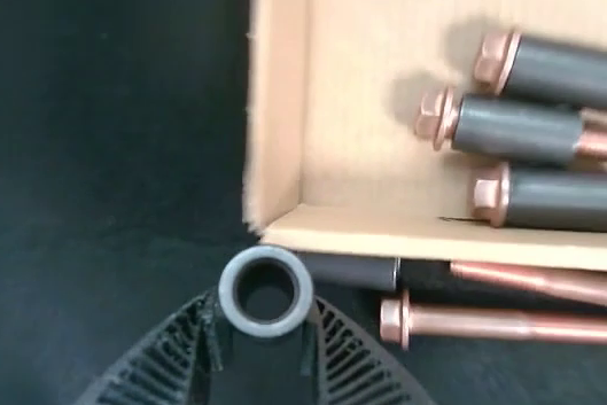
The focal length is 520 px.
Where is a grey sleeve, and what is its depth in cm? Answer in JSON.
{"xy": [267, 289], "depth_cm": 12.5}
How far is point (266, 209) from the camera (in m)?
0.169
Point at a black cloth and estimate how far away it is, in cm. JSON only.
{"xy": [60, 132], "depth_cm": 22.8}
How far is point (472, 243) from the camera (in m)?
0.151
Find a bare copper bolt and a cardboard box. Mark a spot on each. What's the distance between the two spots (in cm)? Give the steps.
Bare copper bolt: at (510, 328), depth ≈ 18.0 cm
Cardboard box: at (277, 99), depth ≈ 16.8 cm
Offset across the image ≈ 11.1 cm
Depth offset = 18.0 − 16.8 = 1.2 cm
Total distance = √(offset across the image² + depth offset²) = √(11.1² + 1.2²) = 11.2 cm
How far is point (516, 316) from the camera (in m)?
0.180
